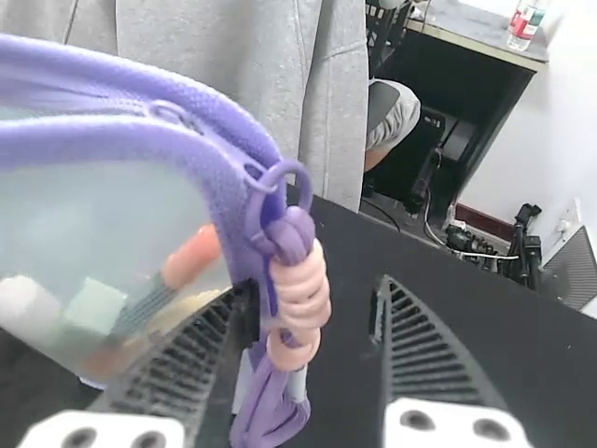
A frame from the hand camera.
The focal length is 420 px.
**Quick one: depth of pixel column 430, row 271, in inches? Leave out the unit.**
14.2

**Relative to the camera, is pixel column 313, row 386 nearer than pixel column 390, row 244? True or false?**
true

**Tell me which of pixel column 352, row 324 and pixel column 281, row 21 is more distant from the lens.**
pixel column 281, row 21

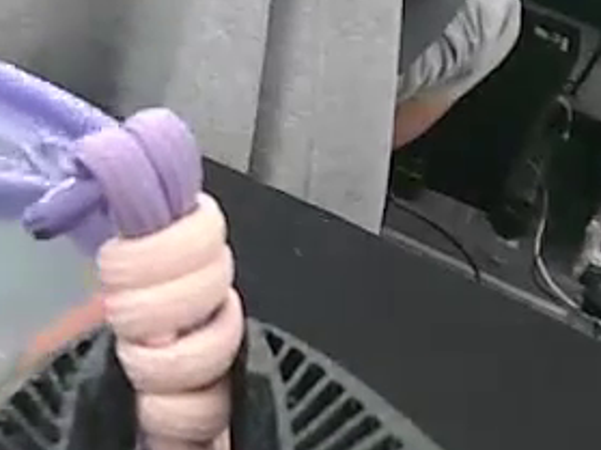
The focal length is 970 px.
**Quick one: depth of pixel column 505, row 436, in inches? Leave out the unit.**
15.4

**Relative to the camera, is pixel column 563, row 390 nearer than pixel column 375, row 26? True or false?**
true

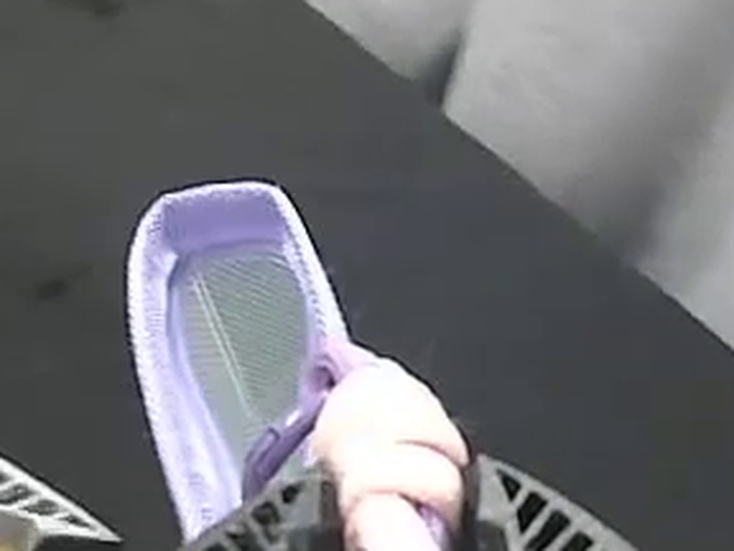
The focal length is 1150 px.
**Quick one: depth of pixel column 286, row 524, in inches? Leave out the unit.**
4.6

**Relative to the camera, is pixel column 80, row 445 nearer than pixel column 179, row 154? True or false?**
true

